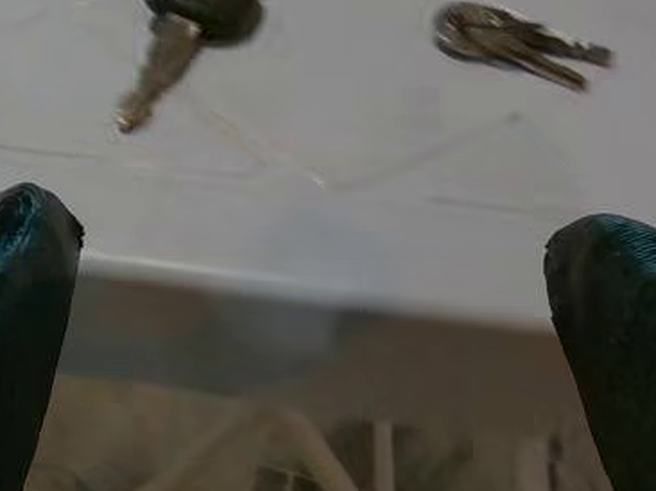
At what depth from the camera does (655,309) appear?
82mm

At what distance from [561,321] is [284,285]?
0.06 metres

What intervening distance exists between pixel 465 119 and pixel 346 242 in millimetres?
60

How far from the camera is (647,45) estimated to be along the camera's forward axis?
0.24m

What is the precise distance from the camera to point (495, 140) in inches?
7.71

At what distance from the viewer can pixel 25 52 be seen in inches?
7.76

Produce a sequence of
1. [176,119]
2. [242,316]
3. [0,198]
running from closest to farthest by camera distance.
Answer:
[0,198] → [242,316] → [176,119]

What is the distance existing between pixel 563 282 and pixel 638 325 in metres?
0.02

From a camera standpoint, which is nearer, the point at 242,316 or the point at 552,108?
the point at 242,316

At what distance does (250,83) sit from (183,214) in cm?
5.4

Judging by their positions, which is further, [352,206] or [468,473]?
[468,473]

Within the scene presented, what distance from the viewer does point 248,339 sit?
161 mm

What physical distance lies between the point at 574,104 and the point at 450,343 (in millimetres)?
90

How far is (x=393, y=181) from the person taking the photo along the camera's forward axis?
18.0cm

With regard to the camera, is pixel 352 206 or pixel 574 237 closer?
pixel 574 237

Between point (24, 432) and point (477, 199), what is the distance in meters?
0.13

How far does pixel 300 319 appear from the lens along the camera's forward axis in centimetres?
15.6

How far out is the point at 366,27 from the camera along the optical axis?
0.23 m

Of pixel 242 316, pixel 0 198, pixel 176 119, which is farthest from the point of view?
pixel 176 119

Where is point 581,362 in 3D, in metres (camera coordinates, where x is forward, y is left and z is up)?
(0.099, -0.032, -0.015)

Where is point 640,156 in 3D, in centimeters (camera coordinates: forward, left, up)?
(19.8, -8.2, 2.4)

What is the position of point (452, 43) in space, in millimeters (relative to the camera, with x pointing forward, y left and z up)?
(223, -38, 62)

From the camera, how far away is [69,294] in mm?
94
